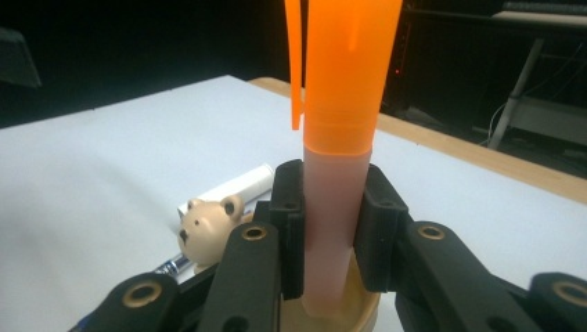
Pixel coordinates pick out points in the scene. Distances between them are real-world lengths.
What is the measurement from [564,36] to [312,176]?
1.067 metres

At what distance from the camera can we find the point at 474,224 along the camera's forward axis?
0.260 m

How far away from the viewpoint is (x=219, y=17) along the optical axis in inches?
45.19

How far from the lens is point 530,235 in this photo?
0.249m

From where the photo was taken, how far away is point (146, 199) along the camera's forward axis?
10.97 inches

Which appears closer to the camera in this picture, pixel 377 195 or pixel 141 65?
pixel 377 195

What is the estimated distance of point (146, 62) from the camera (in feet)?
3.249

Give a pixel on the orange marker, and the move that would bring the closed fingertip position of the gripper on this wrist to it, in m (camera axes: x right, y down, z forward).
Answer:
(339, 172), offset (0.002, -0.005, -0.039)

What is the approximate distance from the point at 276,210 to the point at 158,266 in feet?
0.602

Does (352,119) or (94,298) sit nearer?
(352,119)

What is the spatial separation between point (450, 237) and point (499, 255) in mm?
213

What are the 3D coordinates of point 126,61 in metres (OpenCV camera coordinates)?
(-0.527, -0.329, 0.941)

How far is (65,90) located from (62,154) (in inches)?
26.04

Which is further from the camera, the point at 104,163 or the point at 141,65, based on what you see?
the point at 141,65

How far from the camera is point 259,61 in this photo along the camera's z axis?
137.4 centimetres

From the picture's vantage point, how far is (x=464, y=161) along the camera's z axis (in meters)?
0.348

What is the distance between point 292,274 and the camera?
7.7 cm

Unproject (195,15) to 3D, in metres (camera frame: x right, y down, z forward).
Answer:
(-0.352, -0.539, 1.073)
